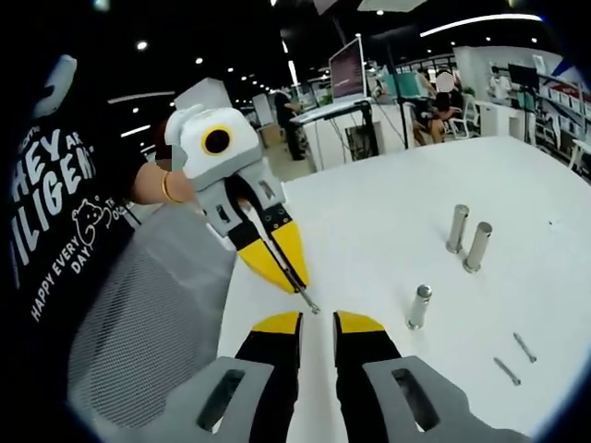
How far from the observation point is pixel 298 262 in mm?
134

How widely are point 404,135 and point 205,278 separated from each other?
1.923 m

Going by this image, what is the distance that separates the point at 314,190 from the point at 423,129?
197.4 cm

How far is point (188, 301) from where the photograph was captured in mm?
252

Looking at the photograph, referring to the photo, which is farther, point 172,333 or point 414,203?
point 414,203

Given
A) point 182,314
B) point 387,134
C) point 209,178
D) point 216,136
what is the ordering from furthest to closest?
point 387,134 > point 182,314 > point 209,178 > point 216,136

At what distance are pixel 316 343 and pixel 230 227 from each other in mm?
146

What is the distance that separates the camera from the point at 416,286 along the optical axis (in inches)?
7.69

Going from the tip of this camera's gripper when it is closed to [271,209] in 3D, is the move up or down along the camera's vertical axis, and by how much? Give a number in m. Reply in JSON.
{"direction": "up", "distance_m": 0.075}

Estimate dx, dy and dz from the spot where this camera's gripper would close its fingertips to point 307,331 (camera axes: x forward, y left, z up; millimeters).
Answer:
(69, 5, -57)

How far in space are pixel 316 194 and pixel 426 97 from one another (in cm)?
166.6

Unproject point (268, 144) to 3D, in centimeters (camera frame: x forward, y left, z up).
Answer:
(455.1, 99.7, 201.9)

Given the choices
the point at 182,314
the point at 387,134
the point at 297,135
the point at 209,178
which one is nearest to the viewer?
the point at 209,178

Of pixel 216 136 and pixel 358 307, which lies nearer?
pixel 216 136

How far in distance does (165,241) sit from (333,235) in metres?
0.289

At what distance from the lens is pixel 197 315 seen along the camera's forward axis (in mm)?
250

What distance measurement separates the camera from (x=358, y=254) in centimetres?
26.8

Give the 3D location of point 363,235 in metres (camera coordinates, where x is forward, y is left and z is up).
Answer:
(0.295, -0.085, -0.017)

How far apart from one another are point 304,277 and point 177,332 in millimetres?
234

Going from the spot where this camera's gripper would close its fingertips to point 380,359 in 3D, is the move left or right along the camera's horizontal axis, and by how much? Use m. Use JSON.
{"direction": "right", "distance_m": 0.025}

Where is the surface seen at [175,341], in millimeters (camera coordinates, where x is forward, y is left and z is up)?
(194, 189, -167)

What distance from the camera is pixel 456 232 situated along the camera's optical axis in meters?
0.193

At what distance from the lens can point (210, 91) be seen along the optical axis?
2.812 metres

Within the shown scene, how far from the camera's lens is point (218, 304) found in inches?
11.41

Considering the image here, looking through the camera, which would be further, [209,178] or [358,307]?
[358,307]

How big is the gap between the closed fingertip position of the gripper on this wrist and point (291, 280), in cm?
2.9

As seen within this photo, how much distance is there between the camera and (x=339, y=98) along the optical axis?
0.720m
